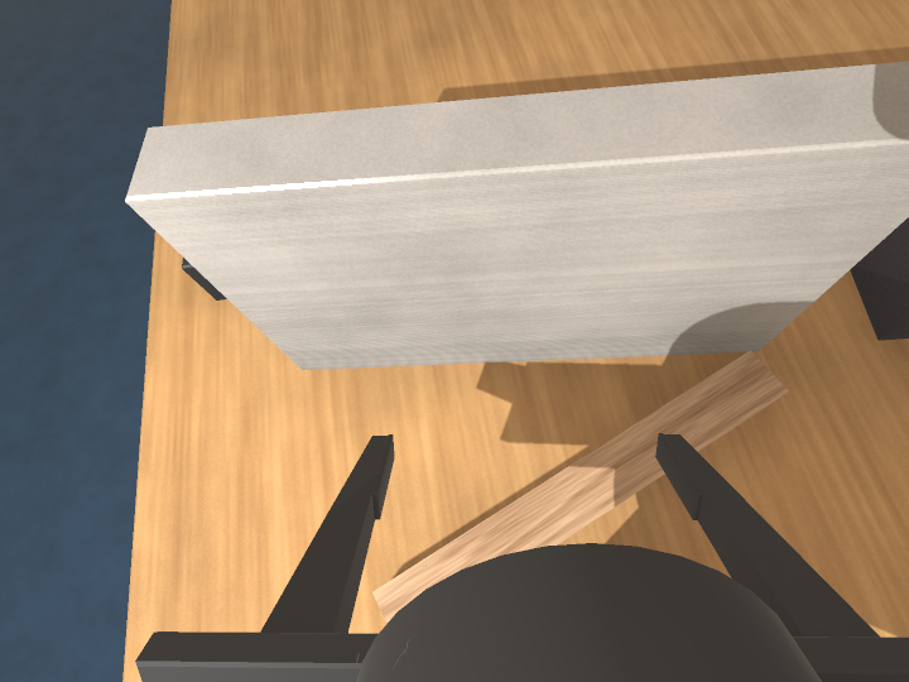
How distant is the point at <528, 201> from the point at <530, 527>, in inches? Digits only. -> 4.2
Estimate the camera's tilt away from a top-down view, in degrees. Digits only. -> 25
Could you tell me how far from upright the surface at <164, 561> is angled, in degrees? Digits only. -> 90
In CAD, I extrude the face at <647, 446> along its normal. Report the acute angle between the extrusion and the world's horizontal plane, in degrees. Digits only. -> 90
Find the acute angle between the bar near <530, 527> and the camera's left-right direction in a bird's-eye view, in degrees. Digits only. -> 31
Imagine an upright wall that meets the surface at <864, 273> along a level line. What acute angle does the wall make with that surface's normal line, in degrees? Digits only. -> 90
